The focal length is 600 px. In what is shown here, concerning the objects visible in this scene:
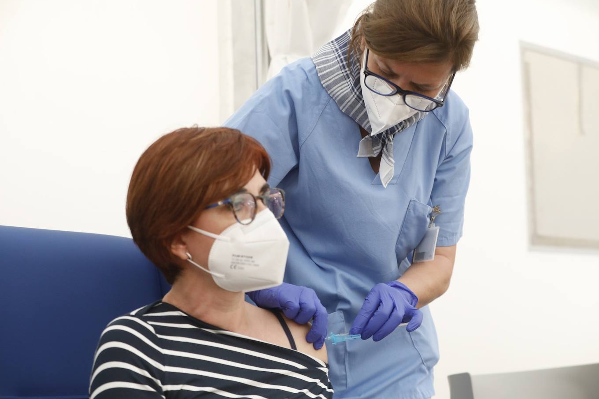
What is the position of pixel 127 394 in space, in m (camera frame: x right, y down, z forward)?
(-0.28, 0.32, 0.99)

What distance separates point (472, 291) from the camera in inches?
123

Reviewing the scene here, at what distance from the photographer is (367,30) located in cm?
127

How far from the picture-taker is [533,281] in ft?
11.0

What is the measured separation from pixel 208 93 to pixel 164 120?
0.27 metres

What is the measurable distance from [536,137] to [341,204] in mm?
2461

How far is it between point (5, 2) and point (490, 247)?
8.43 ft

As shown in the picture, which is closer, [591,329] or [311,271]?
[311,271]

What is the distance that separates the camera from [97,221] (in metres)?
2.55

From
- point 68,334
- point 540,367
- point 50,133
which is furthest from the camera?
point 540,367

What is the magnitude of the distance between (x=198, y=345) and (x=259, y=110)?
550mm

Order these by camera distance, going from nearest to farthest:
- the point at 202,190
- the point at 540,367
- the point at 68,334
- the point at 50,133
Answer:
the point at 202,190 → the point at 68,334 → the point at 50,133 → the point at 540,367

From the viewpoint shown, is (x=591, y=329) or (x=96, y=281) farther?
(x=591, y=329)

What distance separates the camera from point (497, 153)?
330cm

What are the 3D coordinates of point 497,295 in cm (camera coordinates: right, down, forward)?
(106, 51, 321)

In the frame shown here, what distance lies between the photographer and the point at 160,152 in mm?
1128

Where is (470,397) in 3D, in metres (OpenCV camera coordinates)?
(0.76, 0.89, 2.70)

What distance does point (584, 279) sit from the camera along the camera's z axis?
140 inches

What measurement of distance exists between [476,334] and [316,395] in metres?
2.13

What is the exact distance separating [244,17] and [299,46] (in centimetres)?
51

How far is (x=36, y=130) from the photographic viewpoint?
2429 millimetres

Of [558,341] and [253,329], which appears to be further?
[558,341]

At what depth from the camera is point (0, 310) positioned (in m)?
1.24
